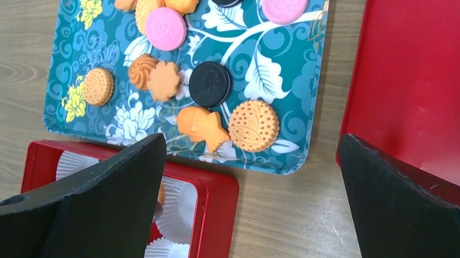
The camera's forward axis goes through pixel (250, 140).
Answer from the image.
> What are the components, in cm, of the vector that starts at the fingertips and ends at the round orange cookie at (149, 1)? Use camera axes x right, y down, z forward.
(-10.8, -16.8, 17.7)
